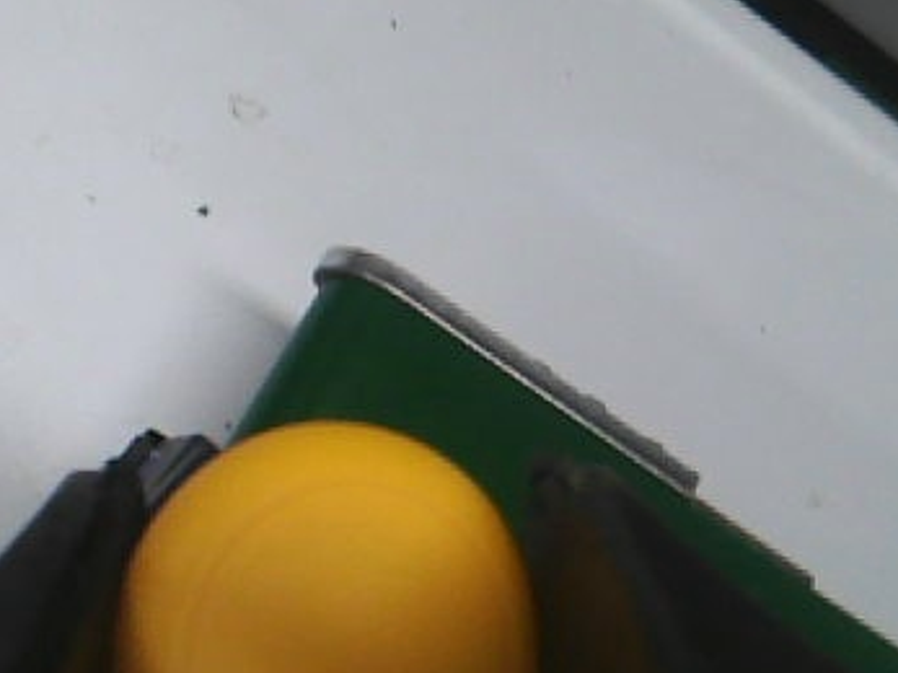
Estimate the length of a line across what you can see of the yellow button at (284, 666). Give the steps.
Real span ~ 3.6 cm
Opposite edges: (117, 666), (534, 666)
Apparent span = 534 - 117 = 417 px
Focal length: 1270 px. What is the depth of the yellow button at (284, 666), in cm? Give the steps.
Distance = focal length * real span / apparent span = 1270 * 3.6 / 417 = 11.0 cm
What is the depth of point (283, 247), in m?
0.295
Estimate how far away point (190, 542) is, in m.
0.109
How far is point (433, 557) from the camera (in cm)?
10.8
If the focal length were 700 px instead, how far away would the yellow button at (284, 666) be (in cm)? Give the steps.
Distance = focal length * real span / apparent span = 700 * 3.6 / 417 = 6.0 cm
